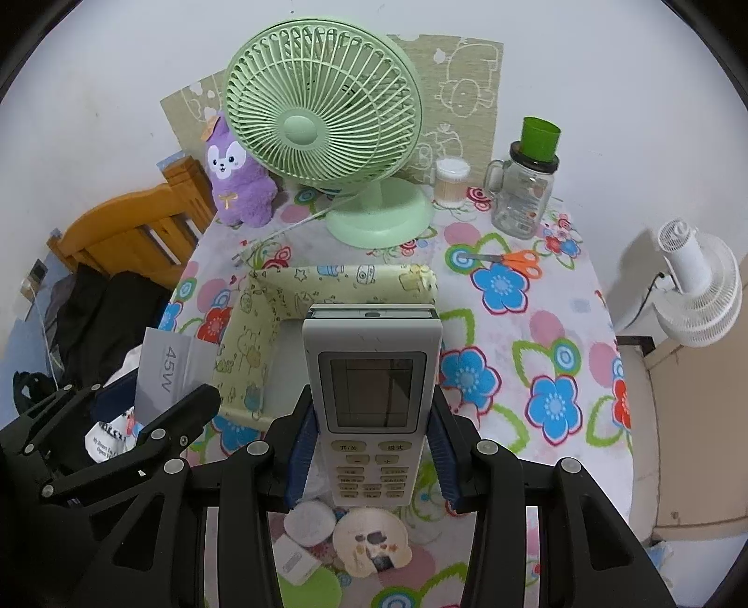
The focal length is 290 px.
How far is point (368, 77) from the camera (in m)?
0.17
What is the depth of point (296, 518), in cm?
23.0
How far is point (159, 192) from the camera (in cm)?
46.6
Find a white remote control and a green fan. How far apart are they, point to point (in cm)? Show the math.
White remote control: pixel (372, 358), depth ~ 9.0 cm
Green fan: pixel (323, 97), depth ~ 18.9 cm
Offset across the image ~ 20.6 cm
Depth offset = 18.9 - 9.0 = 9.9 cm
Straight-line distance = sqrt(offset across the image**2 + depth offset**2) = sqrt(20.6**2 + 9.9**2) = 22.9 cm
